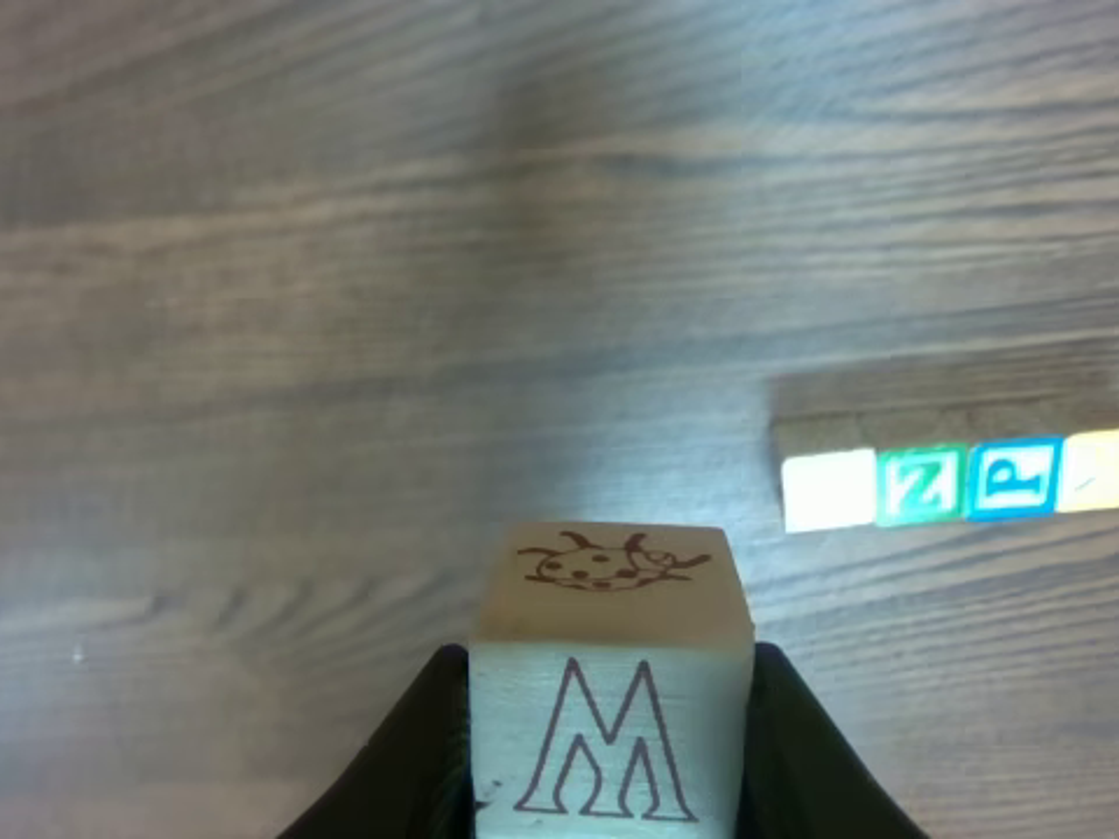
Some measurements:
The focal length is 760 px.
Does the green block located at (922, 474) measure less than 14 mm from side to side? (yes/no)
=> No
Set the gripper width for the blue-letter block located at (1015, 464): how wide is it?
=> Close to 29 mm.
Any idea how far the green block located at (922, 474) is from the blue-letter block located at (1015, 464)?
=> Approximately 31 mm.
At what distance from the camera does the green block located at (922, 474) appear?
=> Its depth is about 256 mm.
How far does the camera sit from the pale yellow block located at (1108, 478)?
=> It's 253 mm away.
